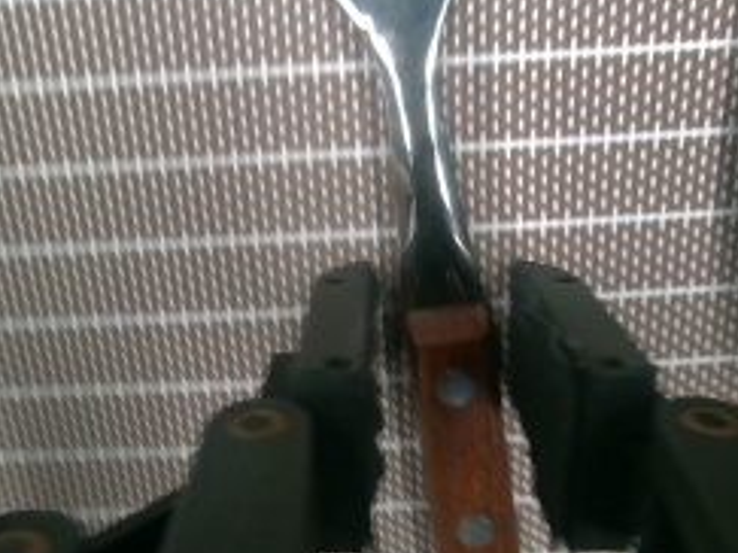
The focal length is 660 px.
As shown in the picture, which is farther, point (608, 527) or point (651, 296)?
point (651, 296)

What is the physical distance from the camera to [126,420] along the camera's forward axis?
4.69 inches

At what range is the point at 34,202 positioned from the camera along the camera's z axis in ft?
0.35

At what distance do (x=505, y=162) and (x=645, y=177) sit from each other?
22 millimetres

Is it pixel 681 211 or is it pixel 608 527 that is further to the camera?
pixel 681 211

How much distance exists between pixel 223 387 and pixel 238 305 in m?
0.02

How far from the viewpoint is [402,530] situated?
0.409ft

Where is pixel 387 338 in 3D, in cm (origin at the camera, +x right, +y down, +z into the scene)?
(0.3, 0.9, 9.5)

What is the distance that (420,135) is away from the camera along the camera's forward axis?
3.95 inches

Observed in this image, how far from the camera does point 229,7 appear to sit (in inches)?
3.78

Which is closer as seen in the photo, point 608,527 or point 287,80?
point 608,527

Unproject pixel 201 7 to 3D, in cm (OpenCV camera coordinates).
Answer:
(-2.4, -3.9, 9.6)

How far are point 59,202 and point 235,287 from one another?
0.03 meters

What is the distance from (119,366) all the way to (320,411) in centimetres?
5.9

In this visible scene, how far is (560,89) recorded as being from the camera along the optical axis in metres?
0.10

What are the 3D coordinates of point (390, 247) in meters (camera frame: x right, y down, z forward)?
(0.003, -0.004, 0.098)

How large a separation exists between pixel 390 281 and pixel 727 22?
0.204 ft

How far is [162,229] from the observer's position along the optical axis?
107 mm

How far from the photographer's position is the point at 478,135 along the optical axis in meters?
0.10

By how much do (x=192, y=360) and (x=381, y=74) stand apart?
0.189 ft

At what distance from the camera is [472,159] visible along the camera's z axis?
0.10m
